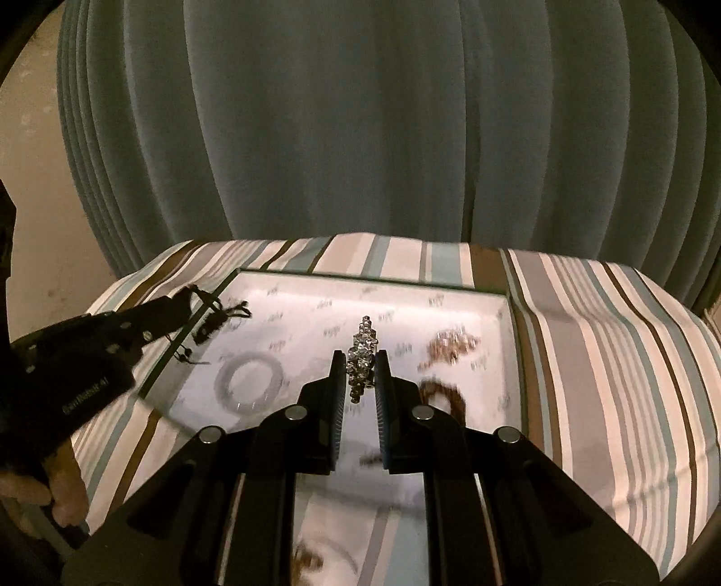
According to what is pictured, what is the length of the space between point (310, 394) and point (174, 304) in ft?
0.36

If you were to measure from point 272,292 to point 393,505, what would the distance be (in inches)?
10.99

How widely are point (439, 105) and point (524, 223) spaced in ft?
1.12

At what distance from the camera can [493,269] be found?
0.36 metres

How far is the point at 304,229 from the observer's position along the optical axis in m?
0.72

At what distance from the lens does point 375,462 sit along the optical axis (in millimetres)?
180

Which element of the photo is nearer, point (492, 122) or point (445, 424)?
point (445, 424)

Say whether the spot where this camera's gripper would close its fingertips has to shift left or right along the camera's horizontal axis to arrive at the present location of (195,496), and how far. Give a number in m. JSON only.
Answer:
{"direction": "left", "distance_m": 0.039}

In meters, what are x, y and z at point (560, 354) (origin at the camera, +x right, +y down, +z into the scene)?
(0.203, 0.063, 0.225)

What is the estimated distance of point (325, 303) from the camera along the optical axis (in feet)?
1.05

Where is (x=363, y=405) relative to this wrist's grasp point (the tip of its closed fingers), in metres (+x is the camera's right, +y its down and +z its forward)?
(0.001, 0.058, 0.090)

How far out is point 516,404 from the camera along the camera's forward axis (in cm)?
17.9

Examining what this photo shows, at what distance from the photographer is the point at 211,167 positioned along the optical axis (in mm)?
647

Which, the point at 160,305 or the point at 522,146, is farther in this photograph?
the point at 522,146

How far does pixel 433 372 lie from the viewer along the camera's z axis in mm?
237

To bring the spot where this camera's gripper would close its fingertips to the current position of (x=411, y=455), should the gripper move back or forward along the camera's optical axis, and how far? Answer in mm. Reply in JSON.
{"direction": "back", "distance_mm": 62}

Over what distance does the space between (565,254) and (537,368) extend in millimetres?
596

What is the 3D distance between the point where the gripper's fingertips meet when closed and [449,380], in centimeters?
13.1

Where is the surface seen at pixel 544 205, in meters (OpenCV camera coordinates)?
(0.454, -0.215, 0.556)

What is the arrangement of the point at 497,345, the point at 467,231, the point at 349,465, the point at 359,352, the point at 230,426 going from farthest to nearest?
the point at 467,231, the point at 497,345, the point at 230,426, the point at 349,465, the point at 359,352

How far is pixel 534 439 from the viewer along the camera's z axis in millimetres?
169

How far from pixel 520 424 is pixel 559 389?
0.08 m

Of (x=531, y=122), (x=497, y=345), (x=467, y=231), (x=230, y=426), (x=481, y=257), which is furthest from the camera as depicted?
(x=467, y=231)

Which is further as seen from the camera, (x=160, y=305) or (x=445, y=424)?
(x=160, y=305)

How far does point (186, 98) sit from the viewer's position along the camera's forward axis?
1.649 ft

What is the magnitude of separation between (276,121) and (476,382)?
0.63 meters

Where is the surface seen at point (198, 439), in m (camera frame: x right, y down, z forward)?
(-0.046, 0.042, 0.061)
